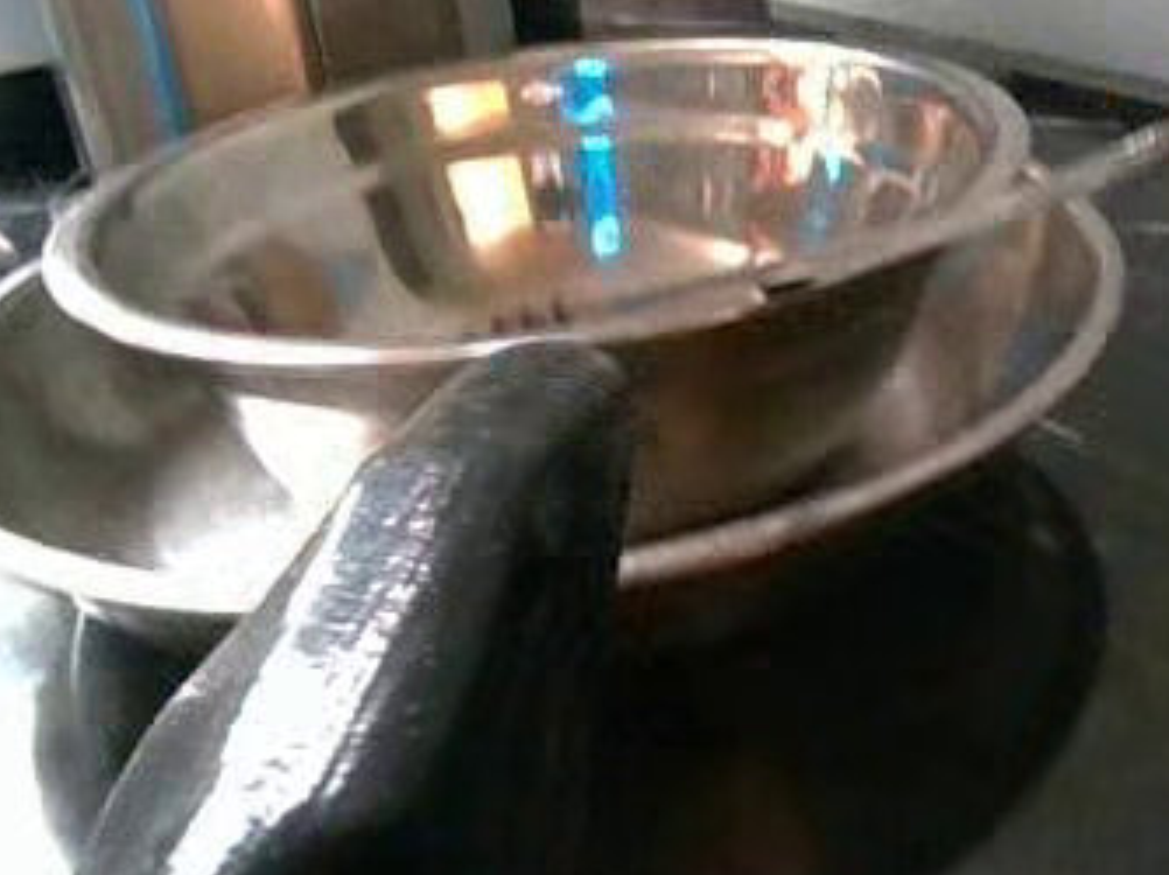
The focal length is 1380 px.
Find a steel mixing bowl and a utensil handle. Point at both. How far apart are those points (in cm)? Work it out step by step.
Steel mixing bowl: pixel (330, 250), depth ≈ 23.8 cm
Utensil handle: pixel (369, 694), depth ≈ 6.0 cm
Difference across the image ≈ 6.6 cm
Depth difference = 23.8 - 6.0 = 17.8 cm
Straight-line distance = √(difference across the image² + depth difference²) = √(6.6² + 17.8²) = 19.0 cm
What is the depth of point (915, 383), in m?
0.20
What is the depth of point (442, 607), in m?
0.06
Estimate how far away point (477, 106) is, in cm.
25.4
